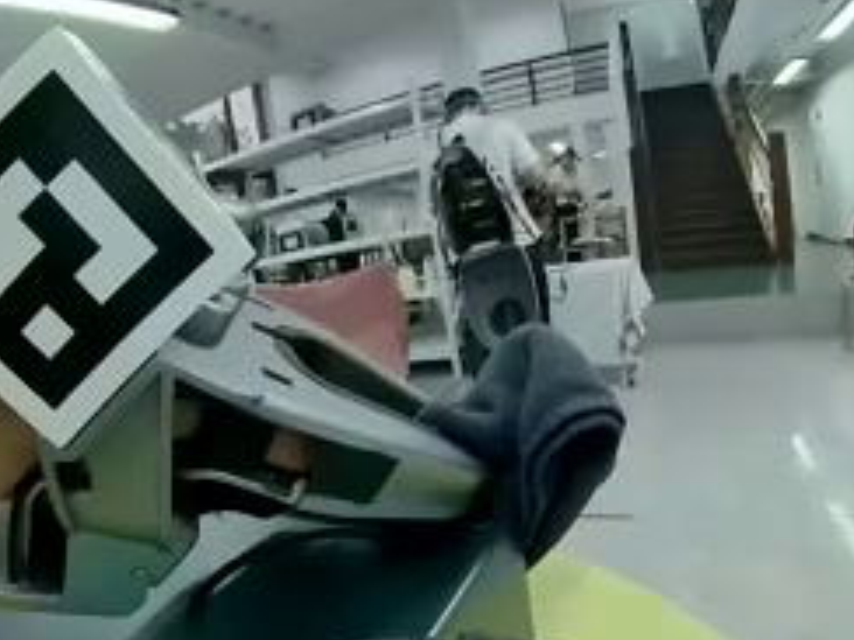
- Does the cloth at (x=554, y=421) surpass 10 cm in width?
1) Yes
2) No
- 2
- How far would I have to move to get from the cloth at (x=554, y=421) to the box at (x=225, y=613) in a straight line?
1) 19.7 cm
2) 13.9 cm
- 2
